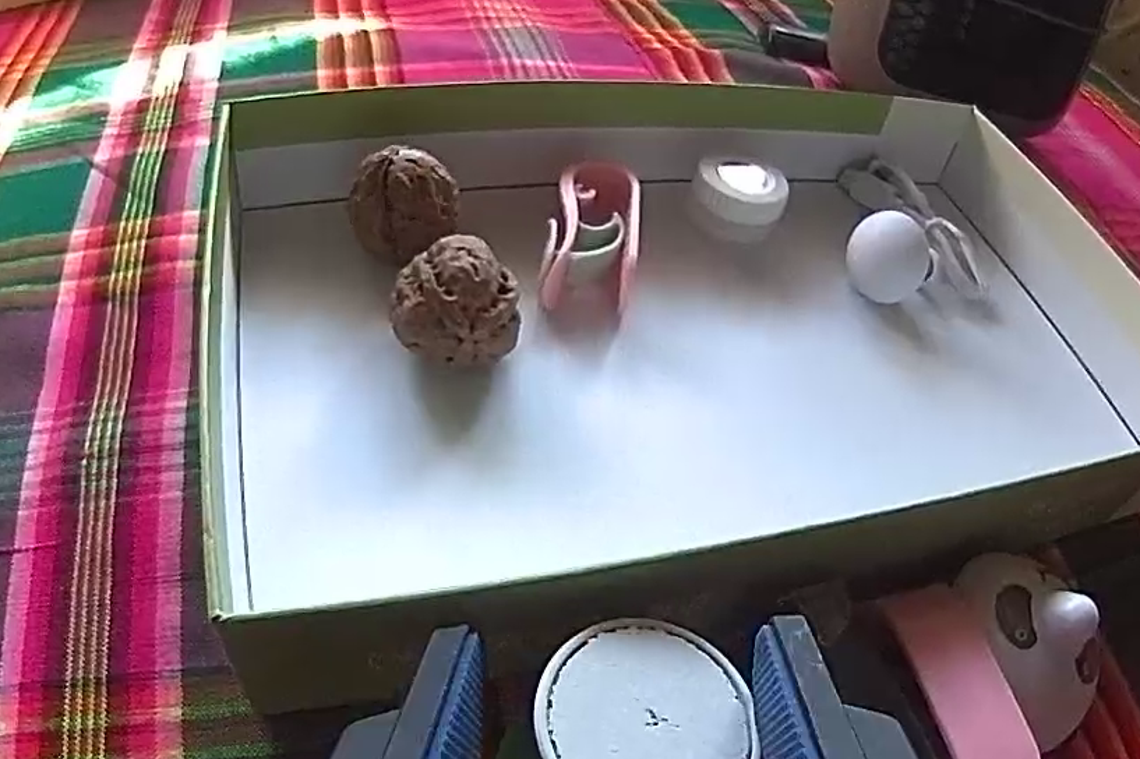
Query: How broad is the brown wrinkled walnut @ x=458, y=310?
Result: 0.027 meters
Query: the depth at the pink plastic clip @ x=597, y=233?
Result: 0.214 meters
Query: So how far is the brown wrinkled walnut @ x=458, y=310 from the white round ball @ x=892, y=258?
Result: 0.122 meters
